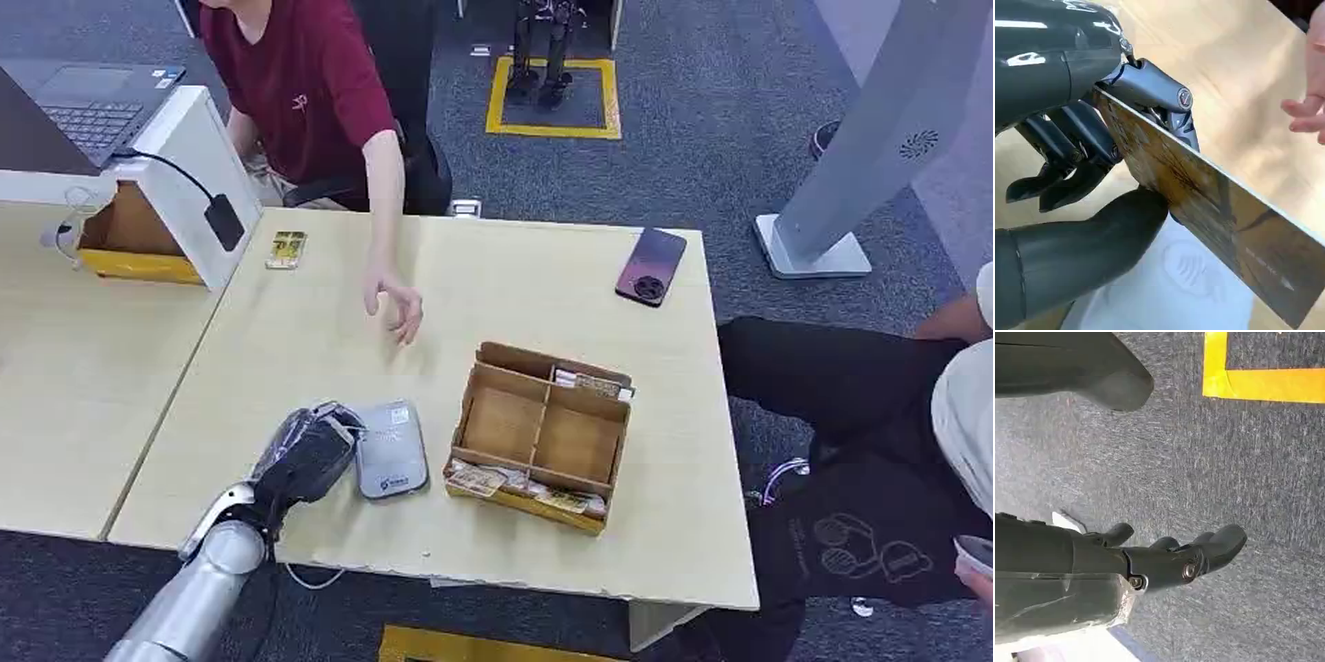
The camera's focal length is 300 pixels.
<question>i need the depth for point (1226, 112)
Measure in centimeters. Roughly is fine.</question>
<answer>29 cm</answer>
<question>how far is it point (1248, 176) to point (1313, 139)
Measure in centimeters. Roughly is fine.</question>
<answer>13 cm</answer>
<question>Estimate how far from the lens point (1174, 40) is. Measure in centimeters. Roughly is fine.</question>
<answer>32 cm</answer>
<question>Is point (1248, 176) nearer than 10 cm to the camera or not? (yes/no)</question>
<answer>no</answer>
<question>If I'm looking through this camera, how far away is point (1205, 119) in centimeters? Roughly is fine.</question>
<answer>28 cm</answer>
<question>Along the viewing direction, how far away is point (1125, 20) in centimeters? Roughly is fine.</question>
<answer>30 cm</answer>
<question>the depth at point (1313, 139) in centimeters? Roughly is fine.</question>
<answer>33 cm</answer>
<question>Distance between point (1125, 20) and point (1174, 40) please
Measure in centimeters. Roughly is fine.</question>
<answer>6 cm</answer>
